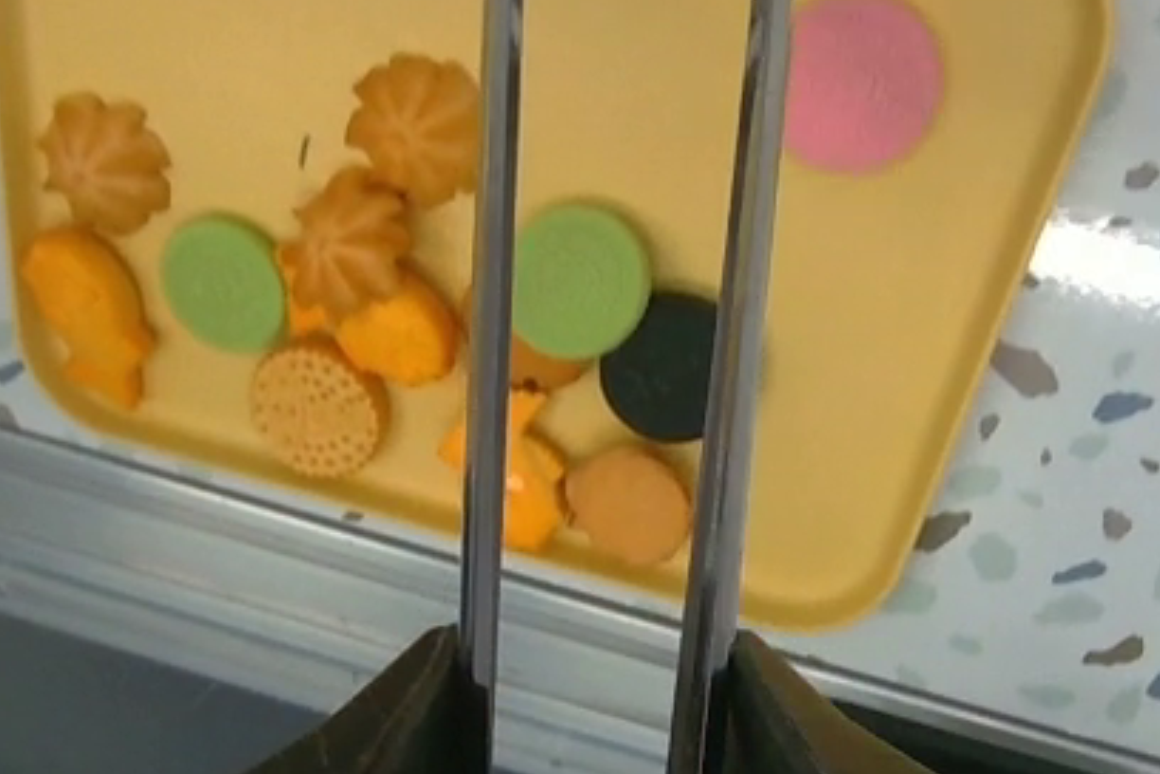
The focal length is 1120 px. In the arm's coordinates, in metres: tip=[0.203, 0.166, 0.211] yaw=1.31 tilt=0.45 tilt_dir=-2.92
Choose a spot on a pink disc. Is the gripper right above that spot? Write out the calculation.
Pink disc: pixel (868, 81)
Where the gripper would land: (751, 262)
Offset right in the picture ≈ 0.028 m
Offset up in the picture ≈ 0.052 m
Picture right, in the arm's axes = (cos(yaw), sin(yaw)) = (cos(1.31), sin(1.31)) = (0.258, 0.966)
Picture up, in the arm's axes = (-sin(yaw), cos(yaw)) = (-0.966, 0.258)
Move = offset right × picture right + offset up × picture up = 0.028 × (0.258, 0.966) + 0.052 × (-0.966, 0.258) = (-0.043, 0.040) m
Goal = tip + move = (0.203, 0.166) + (-0.043, 0.040) = (0.160, 0.206) m
Distance to move = √((-0.043)² + 0.040²) = 0.059 m
Lined up (within 0.02 m)? 0.059 ≥ 0.02, so no
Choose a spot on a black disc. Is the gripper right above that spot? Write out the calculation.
Black disc: pixel (652, 379)
Where the gripper would land: (751, 262)
Offset right in the picture ≈ -0.027 m
Offset up in the picture ≈ -0.033 m
Picture right, in the arm's axes = (cos(yaw), sin(yaw)) = (cos(1.31), sin(1.31)) = (0.258, 0.966)
Picture up, in the arm's axes = (-sin(yaw), cos(yaw)) = (-0.966, 0.258)
Move = offset right × picture right + offset up × picture up = -0.027 × (0.258, 0.966) + (-0.033) × (-0.966, 0.258) = (0.025, -0.035) m
Goal = tip + move = (0.203, 0.166) + (0.025, -0.035) = (0.228, 0.131) m
Distance to move = √(0.025² + (-0.035)²) = 0.043 m
Lined up (within 0.02 m)? 0.043 ≥ 0.02, so no
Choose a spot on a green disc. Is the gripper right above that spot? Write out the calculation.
Green disc: pixel (223, 285)
Where the gripper would land: (751, 262)
Offset right in the picture ≈ -0.166 m
Offset up in the picture ≈ -0.013 m
Picture right, in the arm's axes = (cos(yaw), sin(yaw)) = (cos(1.31), sin(1.31)) = (0.258, 0.966)
Picture up, in the arm's axes = (-sin(yaw), cos(yaw)) = (-0.966, 0.258)
Move = offset right × picture right + offset up × picture up = -0.166 × (0.258, 0.966) + (-0.013) × (-0.966, 0.258) = (-0.030, -0.164) m
Goal = tip + move = (0.203, 0.166) + (-0.030, -0.164) = (0.173, 0.002) m
Distance to move = √((-0.030)² + (-0.164)²) = 0.167 m
Lined up (within 0.02 m)? 0.167 ≥ 0.02, so no
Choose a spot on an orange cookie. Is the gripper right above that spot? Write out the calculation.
Orange cookie: pixel (317, 408)
Where the gripper would land: (751, 262)
Offset right in the picture ≈ -0.139 m
Offset up in the picture ≈ -0.053 m
Picture right, in the arm's axes = (cos(yaw), sin(yaw)) = (cos(1.31), sin(1.31)) = (0.258, 0.966)
Picture up, in the arm's axes = (-sin(yaw), cos(yaw)) = (-0.966, 0.258)
Move = offset right × picture right + offset up × picture up = -0.139 × (0.258, 0.966) + (-0.053) × (-0.966, 0.258) = (0.015, -0.148) m
Goal = tip + move = (0.203, 0.166) + (0.015, -0.148) = (0.218, 0.018) m
Distance to move = √(0.015² + (-0.148)²) = 0.149 m
Lined up (within 0.02 m)? 0.149 ≥ 0.02, so no
